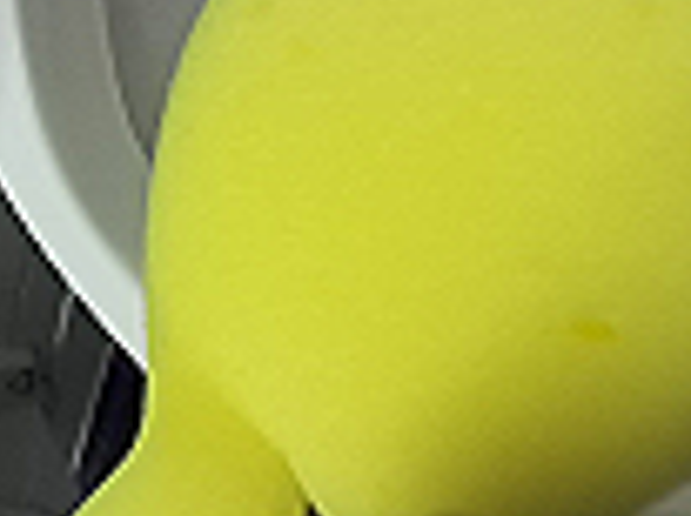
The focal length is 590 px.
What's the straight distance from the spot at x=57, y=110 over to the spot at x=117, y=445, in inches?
37.9 inches
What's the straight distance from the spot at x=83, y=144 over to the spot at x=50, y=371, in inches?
33.1 inches
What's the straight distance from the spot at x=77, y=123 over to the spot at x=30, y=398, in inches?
32.1 inches
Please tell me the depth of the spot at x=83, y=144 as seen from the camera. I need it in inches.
9.4 inches
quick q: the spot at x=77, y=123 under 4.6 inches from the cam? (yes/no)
no
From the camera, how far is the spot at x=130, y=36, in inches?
10.5 inches
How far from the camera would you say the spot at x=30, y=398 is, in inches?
35.1 inches
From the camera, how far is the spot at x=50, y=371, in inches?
37.1 inches
